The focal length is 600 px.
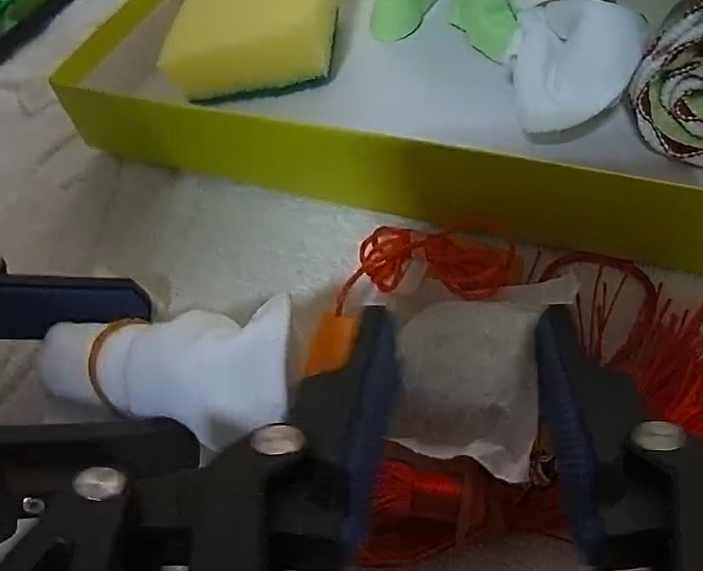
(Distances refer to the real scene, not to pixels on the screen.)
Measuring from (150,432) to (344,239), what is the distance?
0.080 m

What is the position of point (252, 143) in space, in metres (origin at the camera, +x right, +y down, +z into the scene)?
(-0.028, -0.039, 0.163)

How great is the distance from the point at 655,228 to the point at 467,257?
0.046 metres

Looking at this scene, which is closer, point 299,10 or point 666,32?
point 666,32

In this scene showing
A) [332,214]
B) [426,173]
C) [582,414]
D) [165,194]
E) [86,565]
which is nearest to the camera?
[86,565]

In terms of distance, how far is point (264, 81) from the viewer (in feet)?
0.647

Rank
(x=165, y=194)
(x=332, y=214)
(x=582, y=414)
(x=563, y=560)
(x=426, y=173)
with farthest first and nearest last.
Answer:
(x=165, y=194)
(x=332, y=214)
(x=426, y=173)
(x=563, y=560)
(x=582, y=414)

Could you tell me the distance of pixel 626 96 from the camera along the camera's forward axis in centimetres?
16.3

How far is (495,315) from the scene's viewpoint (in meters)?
0.116

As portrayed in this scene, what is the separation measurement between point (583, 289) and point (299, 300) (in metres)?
0.075

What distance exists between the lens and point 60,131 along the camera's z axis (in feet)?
0.787

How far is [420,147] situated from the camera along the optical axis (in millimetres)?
134

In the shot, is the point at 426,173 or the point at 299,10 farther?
the point at 299,10

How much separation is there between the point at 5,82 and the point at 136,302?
8.44 inches

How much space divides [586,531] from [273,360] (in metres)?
0.063

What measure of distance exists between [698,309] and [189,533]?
121mm

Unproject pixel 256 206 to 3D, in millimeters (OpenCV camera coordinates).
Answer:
(-30, -24, 186)

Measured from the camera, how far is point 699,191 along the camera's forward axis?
0.109m

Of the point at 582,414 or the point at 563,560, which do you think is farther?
the point at 563,560

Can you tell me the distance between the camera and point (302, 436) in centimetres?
8.4

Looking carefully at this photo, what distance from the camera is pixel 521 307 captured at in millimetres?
116

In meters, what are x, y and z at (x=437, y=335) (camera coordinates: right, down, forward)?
(0.017, 0.010, 0.117)

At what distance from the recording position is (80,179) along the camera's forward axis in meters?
0.218
